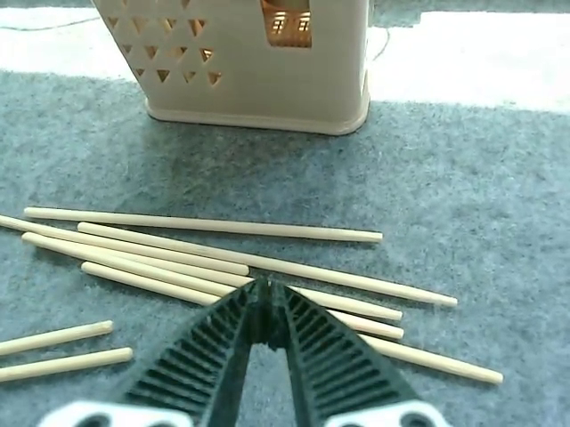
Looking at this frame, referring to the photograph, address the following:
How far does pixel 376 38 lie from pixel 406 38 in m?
0.021

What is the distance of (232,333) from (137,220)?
0.435 feet

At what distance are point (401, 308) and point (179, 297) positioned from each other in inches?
4.00

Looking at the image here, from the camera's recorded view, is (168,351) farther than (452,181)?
No

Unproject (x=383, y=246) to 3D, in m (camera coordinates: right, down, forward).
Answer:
(0.043, 0.016, 0.196)

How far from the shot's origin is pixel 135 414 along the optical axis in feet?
0.231

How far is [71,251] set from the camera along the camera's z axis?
0.205 m

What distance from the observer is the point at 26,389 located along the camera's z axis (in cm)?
17.3

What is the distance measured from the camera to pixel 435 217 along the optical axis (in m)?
0.202

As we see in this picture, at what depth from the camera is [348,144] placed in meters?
0.233

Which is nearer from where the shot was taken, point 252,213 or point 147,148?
point 252,213

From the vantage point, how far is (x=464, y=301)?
17.8 centimetres

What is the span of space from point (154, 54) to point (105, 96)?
7.8 cm

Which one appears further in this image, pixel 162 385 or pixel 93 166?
pixel 93 166

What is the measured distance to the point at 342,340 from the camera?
9.7cm

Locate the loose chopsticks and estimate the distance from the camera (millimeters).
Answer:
(205, 226), 206 millimeters

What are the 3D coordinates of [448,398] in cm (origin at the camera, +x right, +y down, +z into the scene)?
(6.0, 7.3, 15.9)

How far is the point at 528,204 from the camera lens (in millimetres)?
202
